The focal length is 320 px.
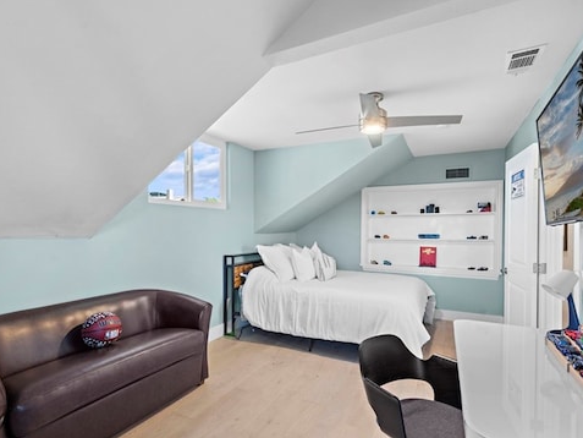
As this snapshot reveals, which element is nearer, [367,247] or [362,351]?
[362,351]

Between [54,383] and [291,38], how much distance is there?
2.20 meters

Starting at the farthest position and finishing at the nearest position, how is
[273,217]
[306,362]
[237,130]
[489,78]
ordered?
[273,217], [237,130], [306,362], [489,78]

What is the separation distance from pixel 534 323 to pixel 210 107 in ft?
9.25

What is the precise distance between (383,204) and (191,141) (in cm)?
360

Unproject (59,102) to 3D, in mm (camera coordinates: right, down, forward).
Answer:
(-1051, -526, 1487)

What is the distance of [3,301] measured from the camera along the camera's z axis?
213cm

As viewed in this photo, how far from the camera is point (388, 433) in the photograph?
131cm

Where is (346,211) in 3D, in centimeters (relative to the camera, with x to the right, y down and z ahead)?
(93, -12, 527)

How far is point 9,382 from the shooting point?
169 centimetres

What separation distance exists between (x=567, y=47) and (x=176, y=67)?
2293 mm

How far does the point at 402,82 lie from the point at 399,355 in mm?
1952

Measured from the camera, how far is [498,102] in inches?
109

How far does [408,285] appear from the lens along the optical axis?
3.66m

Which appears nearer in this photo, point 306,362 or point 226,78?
point 226,78

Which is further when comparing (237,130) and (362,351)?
(237,130)

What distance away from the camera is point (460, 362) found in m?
1.18

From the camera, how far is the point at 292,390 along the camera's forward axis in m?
2.57

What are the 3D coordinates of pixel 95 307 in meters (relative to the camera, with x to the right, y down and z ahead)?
(-1.48, 0.68, 2.42)

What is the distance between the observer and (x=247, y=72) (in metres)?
1.87

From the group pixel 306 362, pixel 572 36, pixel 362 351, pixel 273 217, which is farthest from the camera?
pixel 273 217

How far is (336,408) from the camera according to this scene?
7.57ft

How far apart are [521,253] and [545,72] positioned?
1396mm
